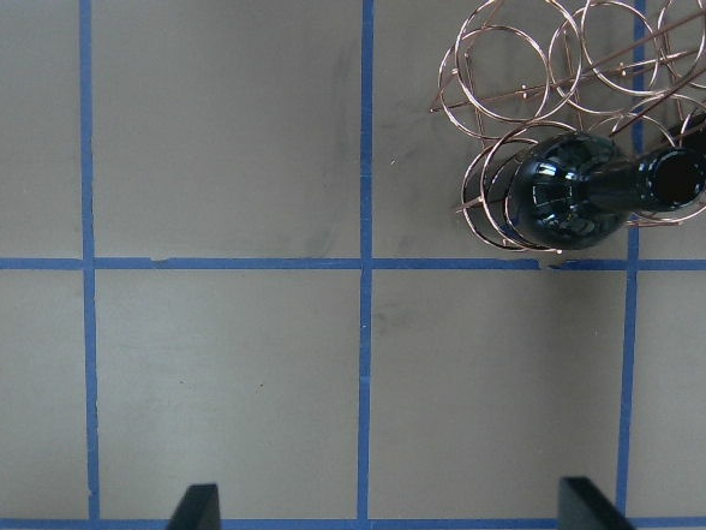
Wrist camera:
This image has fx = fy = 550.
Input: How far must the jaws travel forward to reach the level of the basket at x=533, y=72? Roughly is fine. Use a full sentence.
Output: For the fingertips to be even with the basket at x=533, y=72, the arm must advance 34 cm.
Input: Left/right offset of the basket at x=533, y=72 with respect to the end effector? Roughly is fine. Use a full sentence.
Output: The lateral offset of the basket at x=533, y=72 from the gripper fingertips is 15 cm to the right.
